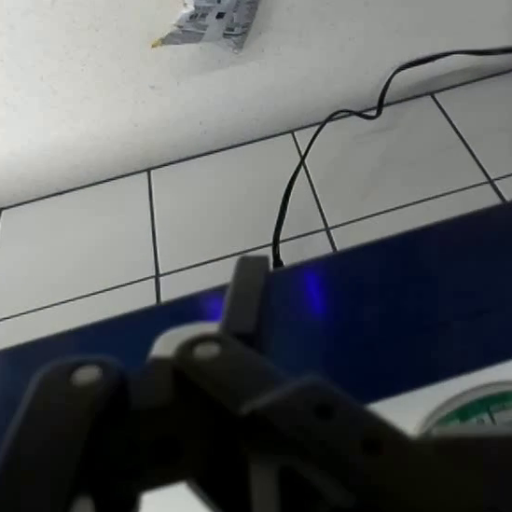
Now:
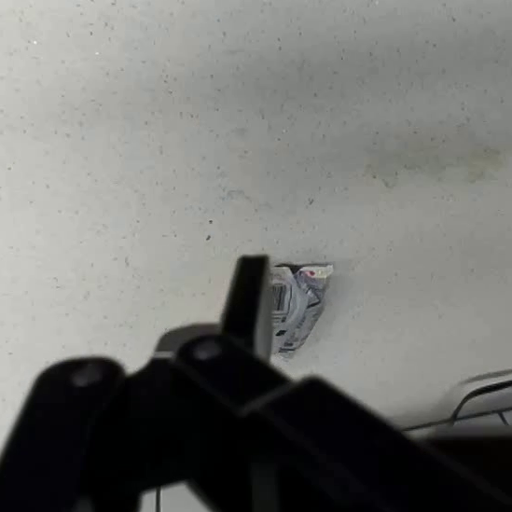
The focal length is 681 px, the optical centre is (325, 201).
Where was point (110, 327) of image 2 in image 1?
[80, 31]
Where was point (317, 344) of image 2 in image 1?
[260, 37]
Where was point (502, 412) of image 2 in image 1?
[432, 94]
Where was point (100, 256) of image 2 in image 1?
out of view
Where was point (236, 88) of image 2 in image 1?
out of view
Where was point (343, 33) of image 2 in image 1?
out of view
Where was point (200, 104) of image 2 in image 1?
out of view
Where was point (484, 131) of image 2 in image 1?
out of view
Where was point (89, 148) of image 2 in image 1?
out of view
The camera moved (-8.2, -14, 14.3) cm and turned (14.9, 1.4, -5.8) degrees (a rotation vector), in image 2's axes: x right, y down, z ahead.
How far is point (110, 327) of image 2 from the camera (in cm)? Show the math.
Same point in image 1: (80, 31)
Lens distortion: small
Corrected for the turn = (80, 31) rotated by (-14.9, -1.4, 5.8) degrees = (79, 187)
Disparity in y = 187 − 327 = -140 px
Pixels from centre = 187 − 201 = -14 px
Depth = (focal length × move down − pixels from centre × move ahead) / disparity = (681 × (-14) − (-14) × 14.3) / (-140) = (-9534 − (-200.2)) / (-140) = -9333.8 / (-140) = 66.7 cm
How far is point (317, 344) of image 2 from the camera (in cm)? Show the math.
Same point in image 1: (260, 37)
Lens distortion: small
Corrected for the turn = (260, 37) rotated by (-14.9, -1.4, 5.8) degrees = (253, 210)
Disparity in y = 210 − 344 = -134 px
Pixels from centre = 210 − 201 = 9 px
Depth = (focal length × move down − pixels from centre × move ahead) / disparity = (681 × (-14) − 9 × 14.3) / (-134) = (-9534 − 128.7) / (-134) = -9662.7 / (-134) = 72.1 cm
